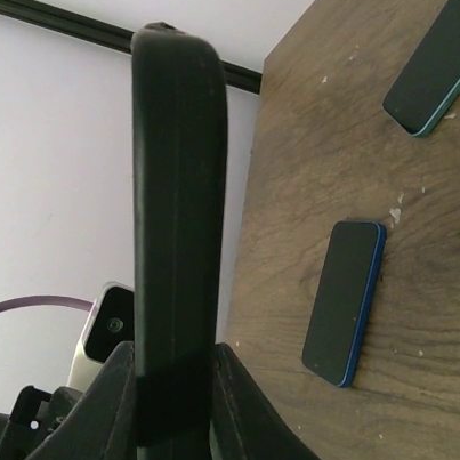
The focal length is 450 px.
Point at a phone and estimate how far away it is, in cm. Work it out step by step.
Position in the image: (353, 261)
Opposite edges: (324, 378), (362, 221)
Span in pixels = sqrt((362 - 324)^2 + (378 - 221)^2) = 162 px
Real span: about 14.5 cm
Distance = focal length * real span / span in pixels = 450 * 14.5 / 162 = 40.3 cm
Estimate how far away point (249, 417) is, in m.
0.06
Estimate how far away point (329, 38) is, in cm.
57.7
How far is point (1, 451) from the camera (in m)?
0.21
